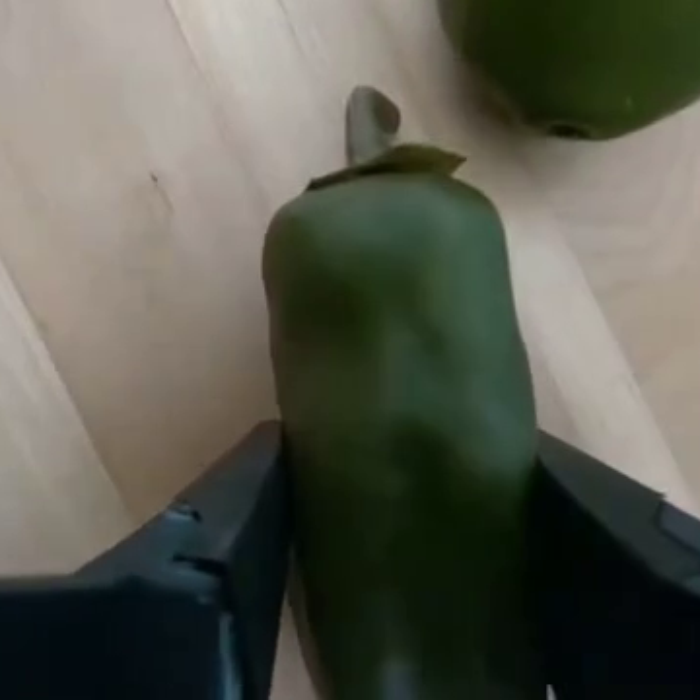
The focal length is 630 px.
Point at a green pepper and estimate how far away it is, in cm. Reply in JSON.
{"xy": [399, 352], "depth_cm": 8.5}
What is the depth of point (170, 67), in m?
0.121
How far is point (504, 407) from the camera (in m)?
0.086
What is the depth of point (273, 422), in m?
0.104
